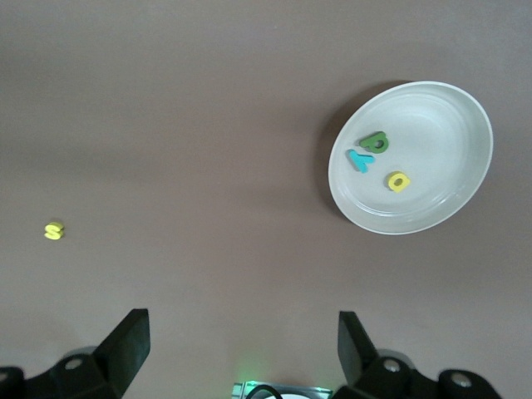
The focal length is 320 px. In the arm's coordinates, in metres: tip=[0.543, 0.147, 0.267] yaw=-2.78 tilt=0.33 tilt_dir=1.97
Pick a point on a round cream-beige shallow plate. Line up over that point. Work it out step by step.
Round cream-beige shallow plate: at (449, 212)
Going straight down, the gripper lands at: (254, 155)
Error right in the image ≈ 0.256 m
Error up in the image ≈ -0.072 m
Image right, in the arm's axes = (cos(yaw), sin(yaw)) = (cos(-2.78), sin(-2.78)) = (-0.935, -0.354)
Image up, in the arm's axes = (-sin(yaw), cos(yaw)) = (0.354, -0.935)
Move = error right * image right + error up * image up = 0.256 * (-0.935, -0.354) + (-0.072) * (0.354, -0.935) = (-0.265, -0.023) m
Goal = tip + move = (0.543, 0.147) + (-0.265, -0.023) = (0.278, 0.124) m
Distance to move = sqrt((-0.265)^2 + (-0.023)^2) = 0.266 m
Lined up already (within 0.02 m)? 0.266 >= 0.02, so no
